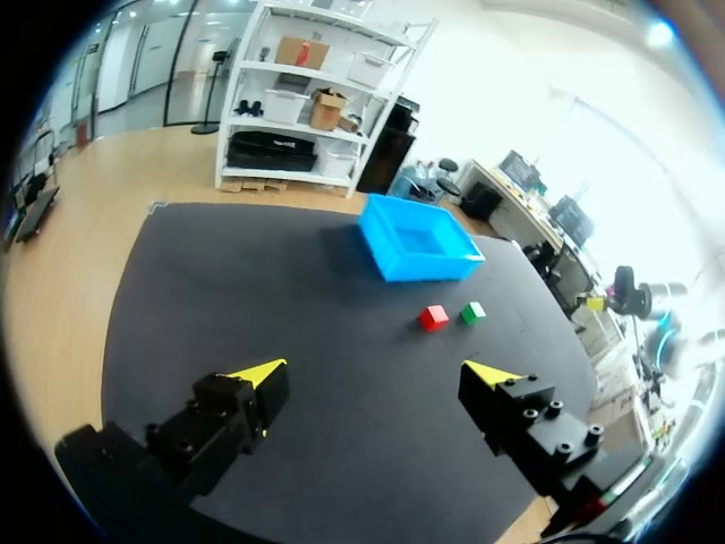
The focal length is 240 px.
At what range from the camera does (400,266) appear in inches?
14.98

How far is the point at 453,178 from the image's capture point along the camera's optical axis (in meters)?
2.594

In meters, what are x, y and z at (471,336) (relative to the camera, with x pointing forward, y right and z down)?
(0.399, 0.179, 0.106)

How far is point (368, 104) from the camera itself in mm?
1694

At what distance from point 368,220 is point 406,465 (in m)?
0.401

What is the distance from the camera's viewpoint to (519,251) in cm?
85.2

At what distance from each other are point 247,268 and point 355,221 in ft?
0.829

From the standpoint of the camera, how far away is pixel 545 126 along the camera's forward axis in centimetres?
220.7

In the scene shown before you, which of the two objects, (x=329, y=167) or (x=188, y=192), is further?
(x=329, y=167)

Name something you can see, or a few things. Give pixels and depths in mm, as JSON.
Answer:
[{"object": "red cube", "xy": [433, 319], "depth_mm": 354}]

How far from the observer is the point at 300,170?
1.670 meters

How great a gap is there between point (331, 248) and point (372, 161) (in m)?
1.790

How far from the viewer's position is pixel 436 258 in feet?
1.286

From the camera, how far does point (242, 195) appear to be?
1448 millimetres

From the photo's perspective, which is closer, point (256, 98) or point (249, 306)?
point (249, 306)

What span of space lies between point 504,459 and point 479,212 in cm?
311.5

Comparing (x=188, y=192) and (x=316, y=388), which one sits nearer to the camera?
(x=316, y=388)

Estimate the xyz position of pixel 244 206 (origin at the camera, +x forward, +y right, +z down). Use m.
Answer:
(0.382, -0.239, -0.131)
